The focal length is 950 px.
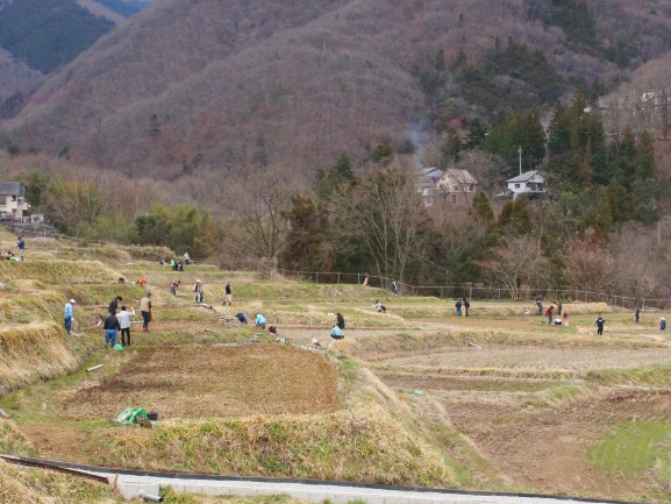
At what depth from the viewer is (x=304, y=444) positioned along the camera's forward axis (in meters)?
18.6

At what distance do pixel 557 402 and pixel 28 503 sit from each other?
19.7m

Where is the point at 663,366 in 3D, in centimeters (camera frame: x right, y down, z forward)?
(1218, 427, 3622)

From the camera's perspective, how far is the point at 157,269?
5561cm

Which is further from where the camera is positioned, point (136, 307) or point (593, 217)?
point (593, 217)

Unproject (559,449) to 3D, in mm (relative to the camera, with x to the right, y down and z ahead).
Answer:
(5612, 4972, 24083)

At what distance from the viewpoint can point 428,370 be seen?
105 feet

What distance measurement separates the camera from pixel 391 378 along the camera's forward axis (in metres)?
30.1

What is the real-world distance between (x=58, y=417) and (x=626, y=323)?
136 feet

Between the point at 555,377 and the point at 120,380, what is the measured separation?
50.2 feet

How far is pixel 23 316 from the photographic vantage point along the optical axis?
26.4 meters

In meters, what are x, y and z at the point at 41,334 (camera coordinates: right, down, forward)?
(-7.68, 2.15, 24.13)

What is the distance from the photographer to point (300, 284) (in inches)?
2270

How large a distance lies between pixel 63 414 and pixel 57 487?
590 cm

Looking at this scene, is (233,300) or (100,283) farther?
(233,300)

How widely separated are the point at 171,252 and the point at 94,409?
5163cm

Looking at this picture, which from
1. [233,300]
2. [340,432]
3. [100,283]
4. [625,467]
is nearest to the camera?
[340,432]

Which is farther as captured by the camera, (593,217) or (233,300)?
(593,217)

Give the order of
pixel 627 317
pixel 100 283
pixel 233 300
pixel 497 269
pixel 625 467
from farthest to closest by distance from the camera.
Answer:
pixel 497 269, pixel 627 317, pixel 233 300, pixel 100 283, pixel 625 467

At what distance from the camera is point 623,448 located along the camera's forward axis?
2436 centimetres

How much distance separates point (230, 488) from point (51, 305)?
15.8 meters

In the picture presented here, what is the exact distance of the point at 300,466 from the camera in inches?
714

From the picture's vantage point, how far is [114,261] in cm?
5708
